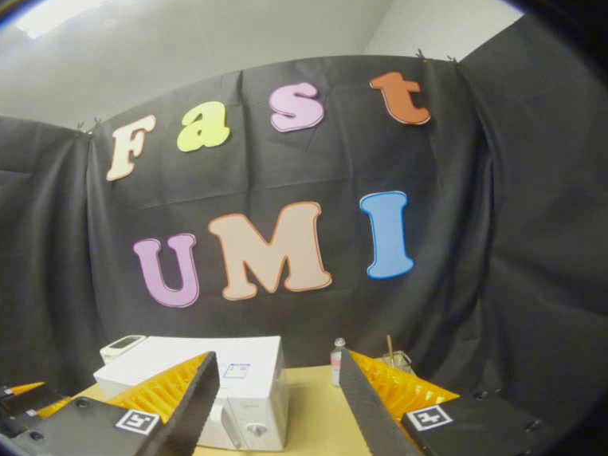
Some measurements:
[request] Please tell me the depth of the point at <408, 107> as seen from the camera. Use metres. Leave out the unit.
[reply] 0.780
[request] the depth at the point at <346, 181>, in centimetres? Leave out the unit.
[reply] 80.1
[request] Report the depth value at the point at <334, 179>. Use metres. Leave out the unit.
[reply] 0.804
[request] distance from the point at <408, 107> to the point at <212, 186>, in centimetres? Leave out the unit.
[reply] 77.4
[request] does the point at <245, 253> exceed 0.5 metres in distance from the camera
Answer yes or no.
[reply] Yes.
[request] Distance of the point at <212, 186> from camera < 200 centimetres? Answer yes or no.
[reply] Yes.
